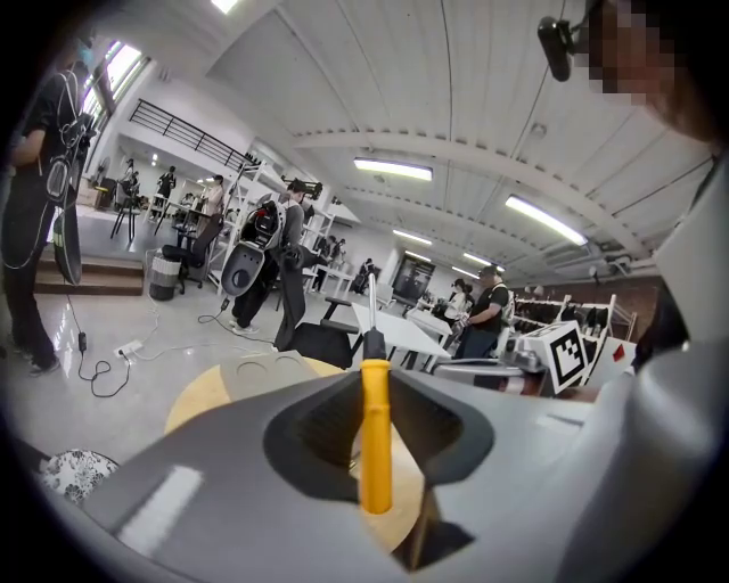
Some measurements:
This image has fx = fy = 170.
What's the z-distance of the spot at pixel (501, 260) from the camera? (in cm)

about 425.9 cm

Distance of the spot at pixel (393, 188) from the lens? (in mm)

about 3281 mm

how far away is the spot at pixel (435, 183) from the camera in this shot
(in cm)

about 253.7 cm

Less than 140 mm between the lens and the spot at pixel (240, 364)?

no

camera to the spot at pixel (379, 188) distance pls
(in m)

about 3.512 m

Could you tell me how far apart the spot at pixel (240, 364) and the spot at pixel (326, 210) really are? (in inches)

about 167.0 in

